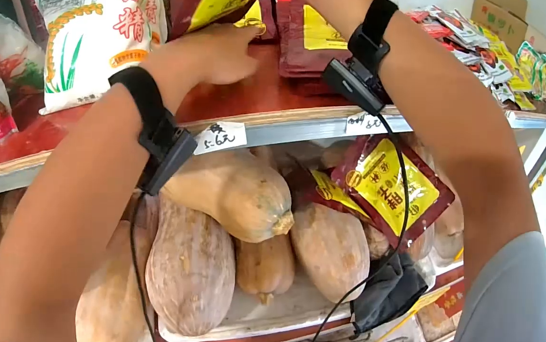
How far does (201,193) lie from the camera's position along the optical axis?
43.1 centimetres

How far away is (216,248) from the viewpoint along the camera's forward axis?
45.5 centimetres

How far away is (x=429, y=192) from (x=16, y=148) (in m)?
0.68

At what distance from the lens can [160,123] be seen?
0.21m

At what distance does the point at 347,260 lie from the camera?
1.495 feet

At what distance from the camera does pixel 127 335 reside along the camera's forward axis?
36.7 centimetres

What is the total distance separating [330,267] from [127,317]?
0.34 meters

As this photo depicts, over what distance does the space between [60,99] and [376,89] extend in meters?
0.35

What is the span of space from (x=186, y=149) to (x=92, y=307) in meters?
0.31

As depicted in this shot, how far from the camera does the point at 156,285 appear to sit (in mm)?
398

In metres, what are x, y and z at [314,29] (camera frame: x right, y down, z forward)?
(0.064, -0.195, 0.371)

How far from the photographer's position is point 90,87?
0.931 ft

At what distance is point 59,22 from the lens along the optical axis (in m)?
0.25

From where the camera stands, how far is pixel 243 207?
1.314 feet

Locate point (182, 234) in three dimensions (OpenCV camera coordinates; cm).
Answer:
(-14.0, 9.8, 43.4)

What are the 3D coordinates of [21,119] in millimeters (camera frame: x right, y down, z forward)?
(-330, -81, 280)
